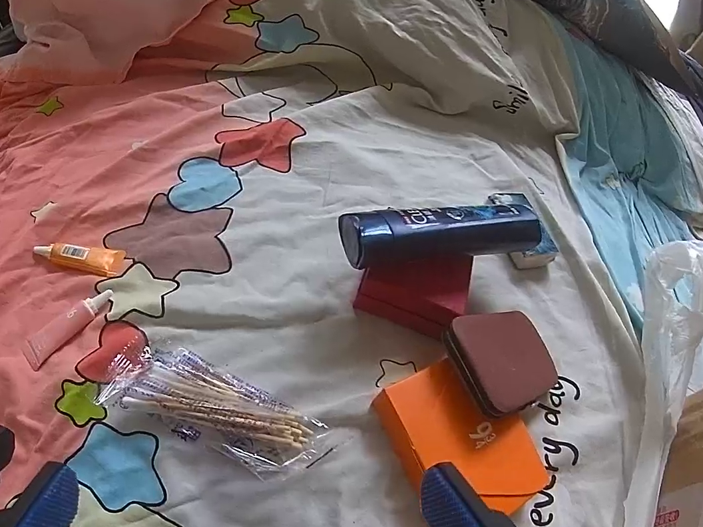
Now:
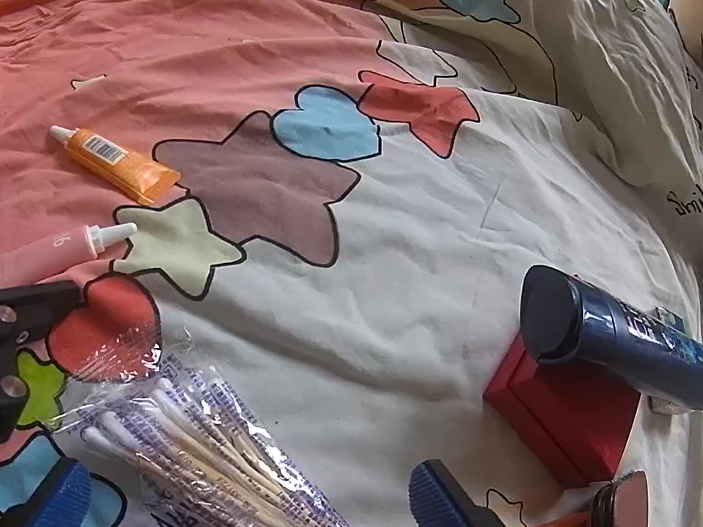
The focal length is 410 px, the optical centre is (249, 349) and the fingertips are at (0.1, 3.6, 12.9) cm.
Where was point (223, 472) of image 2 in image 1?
[202, 394]
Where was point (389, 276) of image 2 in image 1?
[267, 261]
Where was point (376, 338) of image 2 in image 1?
[267, 298]
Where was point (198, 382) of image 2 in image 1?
[175, 356]
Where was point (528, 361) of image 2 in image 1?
[364, 273]
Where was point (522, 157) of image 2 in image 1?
[345, 143]
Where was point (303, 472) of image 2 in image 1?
[249, 383]
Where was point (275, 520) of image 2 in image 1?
[239, 409]
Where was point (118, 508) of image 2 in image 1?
[153, 444]
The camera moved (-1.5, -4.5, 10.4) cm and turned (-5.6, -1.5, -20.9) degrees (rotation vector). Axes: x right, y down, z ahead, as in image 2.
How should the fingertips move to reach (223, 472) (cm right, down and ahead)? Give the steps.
Match in image 1: (202, 394)
Lens distortion: small
With the camera's turn undone = (202, 394) rotated by (5.6, 1.5, 20.9) degrees = (207, 337)
Disparity in y = 337 − 472 = -135 px
Pixels from centre = 337 − 349 = -12 px
Depth = (focal length × move down − pixels from centre × move ahead) ÷ disparity = (410 × (-4.5) − (-12) × 10.4) ÷ (-135) = (-1845 − (-124.8)) ÷ (-135) = -1720.2 ÷ (-135) = 12.7 cm
Right of the camera = (x − centre x) × depth ÷ focal length = (223 − 249) × 12.7 ÷ 410 = -0.8 cm
Down from the camera = (y − centre y) × depth ÷ focal length = (472 − 349) × 12.7 ÷ 410 = 3.8 cm
Offset = (right, down, depth) − fingertips = (-0.8, 3.8, 12.7) − (0.1, 3.6, 12.9) = (-0.9, 0.2, -0.2) cm
Between the fingers? yes
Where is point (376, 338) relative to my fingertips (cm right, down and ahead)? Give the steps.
Match in image 1: (267, 298)
Lens distortion: small
With the camera's turn undone = (267, 298) rotated by (5.6, 1.5, 20.9) degrees = (303, 269)
Disparity in x = 303 − 376 = -73 px
Pixels from centre = 303 − 249 = 54 px
Depth = (focal length × move right − pixels from centre × move ahead) ÷ disparity = (410 × (-1.5) − 54 × 10.4) ÷ (-73) = (-615 − 561.6) ÷ (-73) = -1176.6 ÷ (-73) = 16.1 cm
Right of the camera ≈ 5.2 cm
Down from the camera ≈ -0.5 cm
Offset = (right, down, depth) − fingertips = (5.2, -0.5, 16.1) − (0.1, 3.6, 12.9) = (5.1, -4.1, 3.2) cm
Between the fingers? no
